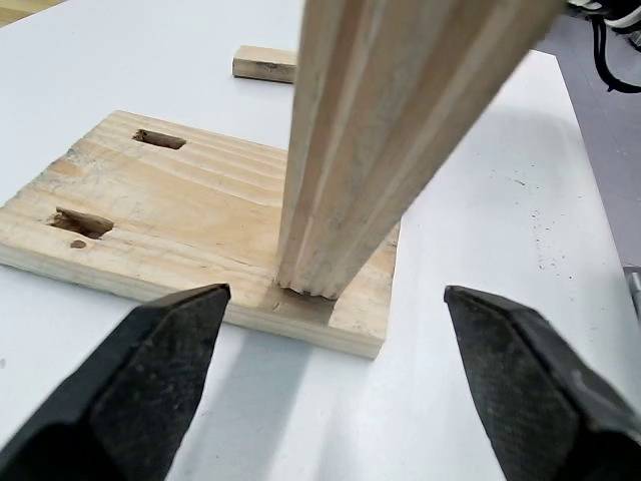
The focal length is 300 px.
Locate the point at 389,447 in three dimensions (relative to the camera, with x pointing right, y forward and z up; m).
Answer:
(0.030, 0.155, -0.093)

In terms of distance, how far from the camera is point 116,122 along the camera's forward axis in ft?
0.776

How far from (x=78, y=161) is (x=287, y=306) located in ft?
0.600

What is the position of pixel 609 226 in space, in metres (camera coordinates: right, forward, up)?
(0.254, 0.275, 0.034)

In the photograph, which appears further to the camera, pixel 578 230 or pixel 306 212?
pixel 578 230

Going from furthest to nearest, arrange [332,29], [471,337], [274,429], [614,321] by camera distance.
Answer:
[614,321]
[274,429]
[471,337]
[332,29]

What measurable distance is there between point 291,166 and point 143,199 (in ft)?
0.482

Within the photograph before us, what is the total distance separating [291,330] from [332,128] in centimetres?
11.9

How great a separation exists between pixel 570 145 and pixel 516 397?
0.407 meters

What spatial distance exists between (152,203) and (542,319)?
20.8cm

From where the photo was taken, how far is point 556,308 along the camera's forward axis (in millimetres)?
217

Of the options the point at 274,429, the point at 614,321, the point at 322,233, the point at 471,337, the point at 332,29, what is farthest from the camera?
the point at 614,321

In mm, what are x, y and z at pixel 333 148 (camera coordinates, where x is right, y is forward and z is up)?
(1, 79, 30)

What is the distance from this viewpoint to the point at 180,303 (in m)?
0.071

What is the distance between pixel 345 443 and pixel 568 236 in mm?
251

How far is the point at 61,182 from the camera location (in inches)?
7.72

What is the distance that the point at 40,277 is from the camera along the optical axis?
18.3 cm

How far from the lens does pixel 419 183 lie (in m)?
0.081

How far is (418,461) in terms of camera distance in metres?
0.152

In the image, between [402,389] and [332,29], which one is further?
[402,389]

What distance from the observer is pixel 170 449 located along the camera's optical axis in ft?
0.223

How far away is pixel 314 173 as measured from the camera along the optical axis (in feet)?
0.295

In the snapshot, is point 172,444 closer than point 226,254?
Yes
